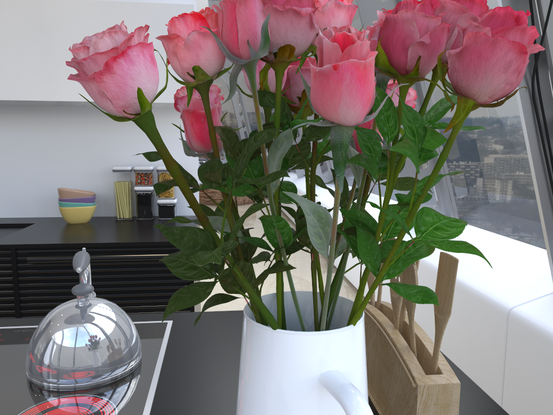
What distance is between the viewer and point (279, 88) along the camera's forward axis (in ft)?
1.36

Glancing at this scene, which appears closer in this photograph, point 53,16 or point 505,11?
point 505,11

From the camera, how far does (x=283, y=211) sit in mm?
8851

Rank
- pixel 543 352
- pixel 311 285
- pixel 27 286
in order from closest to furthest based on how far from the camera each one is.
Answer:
pixel 543 352
pixel 27 286
pixel 311 285

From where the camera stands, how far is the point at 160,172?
9.17 ft

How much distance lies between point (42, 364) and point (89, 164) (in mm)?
2204

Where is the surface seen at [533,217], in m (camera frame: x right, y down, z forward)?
(1.36, 0.05, 2.54)

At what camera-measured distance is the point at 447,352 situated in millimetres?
2519

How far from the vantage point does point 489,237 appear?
3002 millimetres

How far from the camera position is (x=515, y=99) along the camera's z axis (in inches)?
94.3

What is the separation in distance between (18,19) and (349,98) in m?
2.69

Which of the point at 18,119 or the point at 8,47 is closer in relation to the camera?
the point at 8,47

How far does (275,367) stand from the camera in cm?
43

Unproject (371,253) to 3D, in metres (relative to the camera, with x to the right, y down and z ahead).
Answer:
(0.09, 0.04, 0.43)

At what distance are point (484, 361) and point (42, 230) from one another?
2.24 metres

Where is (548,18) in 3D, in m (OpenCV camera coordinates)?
(0.98, -0.68, 1.73)

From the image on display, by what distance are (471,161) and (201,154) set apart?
9.29ft

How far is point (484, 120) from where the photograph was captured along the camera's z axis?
107 inches

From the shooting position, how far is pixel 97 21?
2485mm

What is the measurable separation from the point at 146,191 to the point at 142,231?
402 mm

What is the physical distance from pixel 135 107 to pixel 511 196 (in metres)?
2.77

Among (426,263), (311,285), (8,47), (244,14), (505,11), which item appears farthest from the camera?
(311,285)

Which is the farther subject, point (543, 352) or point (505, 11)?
point (543, 352)
